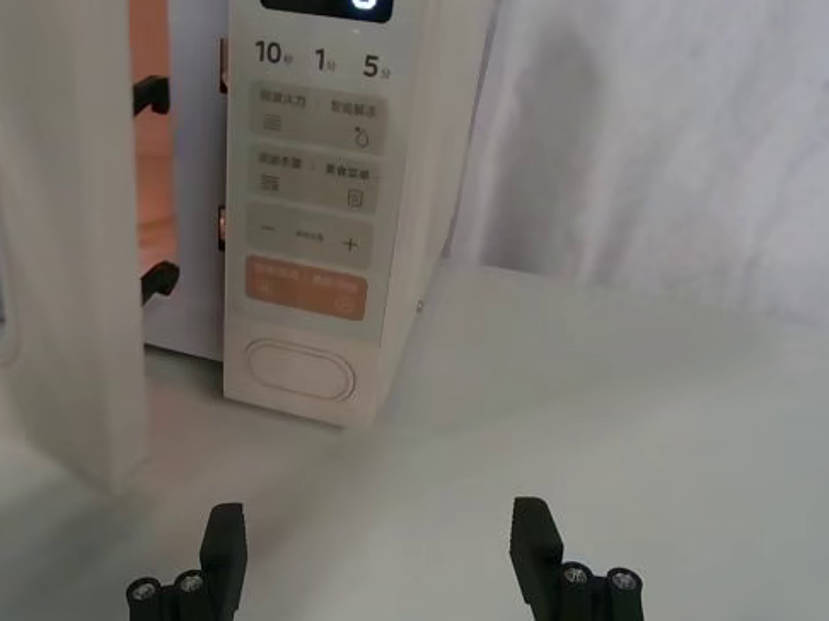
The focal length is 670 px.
how long is the oval button @ (294, 367) actually, not in the image
Use centimetres. Leave out the unit.
5.7
